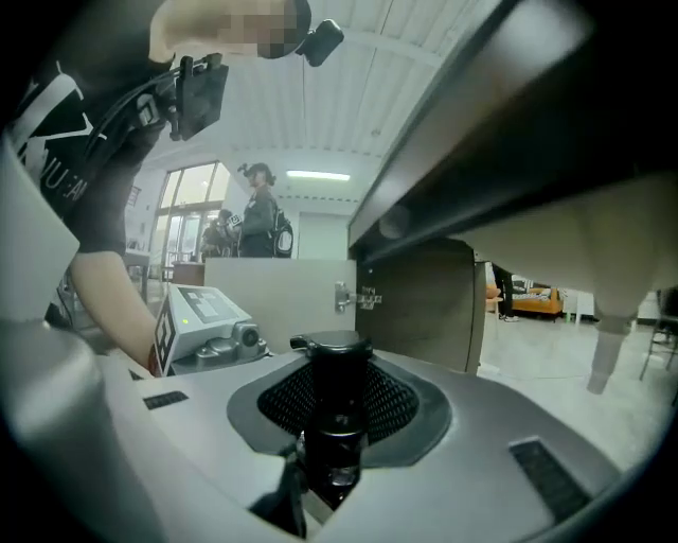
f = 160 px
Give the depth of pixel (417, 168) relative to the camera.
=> 4.0 inches
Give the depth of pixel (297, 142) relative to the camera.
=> 88.6 inches
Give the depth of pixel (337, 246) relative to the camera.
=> 178.3 inches
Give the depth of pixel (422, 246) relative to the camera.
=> 15.4 inches
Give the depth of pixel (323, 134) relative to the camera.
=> 82.2 inches
